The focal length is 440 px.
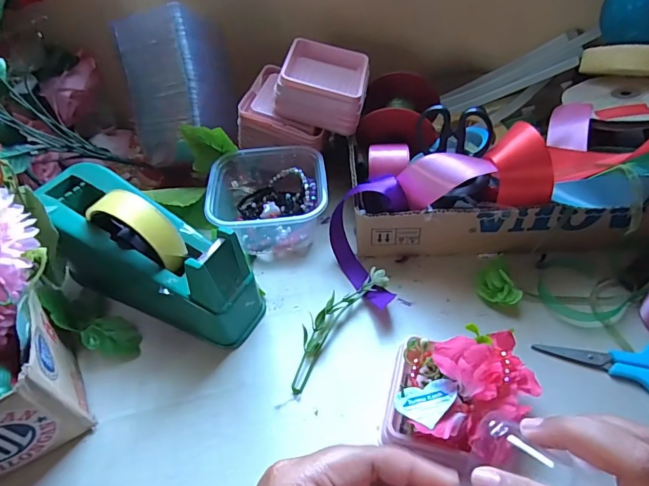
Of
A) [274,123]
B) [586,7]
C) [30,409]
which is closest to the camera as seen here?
[30,409]

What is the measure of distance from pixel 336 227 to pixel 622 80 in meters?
0.37

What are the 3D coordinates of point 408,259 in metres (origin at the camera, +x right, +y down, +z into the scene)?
(0.085, 0.017, 0.443)

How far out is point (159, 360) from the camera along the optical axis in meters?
0.39

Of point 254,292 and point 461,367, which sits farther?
point 254,292

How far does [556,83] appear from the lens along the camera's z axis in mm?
555

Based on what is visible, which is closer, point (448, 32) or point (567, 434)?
point (567, 434)

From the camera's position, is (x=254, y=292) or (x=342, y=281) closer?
(x=254, y=292)

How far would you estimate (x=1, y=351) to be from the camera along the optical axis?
0.30 meters

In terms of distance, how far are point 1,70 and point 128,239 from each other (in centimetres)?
23.4

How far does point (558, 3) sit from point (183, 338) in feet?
1.86

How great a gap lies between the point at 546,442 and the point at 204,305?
9.96 inches

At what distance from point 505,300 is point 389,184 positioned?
0.15 metres

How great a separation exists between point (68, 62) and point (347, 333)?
457 millimetres

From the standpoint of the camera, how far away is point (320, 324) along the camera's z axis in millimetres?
386

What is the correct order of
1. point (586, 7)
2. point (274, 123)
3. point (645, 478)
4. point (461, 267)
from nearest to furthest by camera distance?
point (645, 478) → point (461, 267) → point (274, 123) → point (586, 7)

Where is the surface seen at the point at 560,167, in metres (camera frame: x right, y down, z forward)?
(0.234, -0.074, 0.434)

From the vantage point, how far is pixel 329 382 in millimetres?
361

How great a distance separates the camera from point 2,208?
0.31 metres

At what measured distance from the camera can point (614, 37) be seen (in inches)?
19.33

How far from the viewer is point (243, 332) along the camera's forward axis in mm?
391

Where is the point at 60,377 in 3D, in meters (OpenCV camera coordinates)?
(-0.195, 0.100, 0.324)

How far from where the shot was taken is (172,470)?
32.4 centimetres
